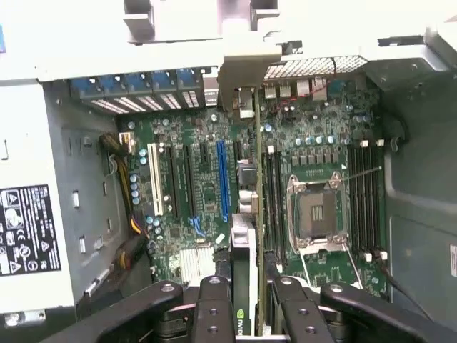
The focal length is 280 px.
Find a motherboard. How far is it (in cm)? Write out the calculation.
Pixel: (193, 161)
Edge pixels: (131, 194), (382, 186)
Size in pixels = sqrt((382 - 131)^2 + (194 - 186)^2) = 251 px
Real size: about 31.8 cm
Depth = focal length * real size / size in pixels = 280 * 31.8 / 251 = 35.5 cm
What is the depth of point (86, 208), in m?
0.245
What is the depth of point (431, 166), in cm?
28.5
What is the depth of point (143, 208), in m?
0.347
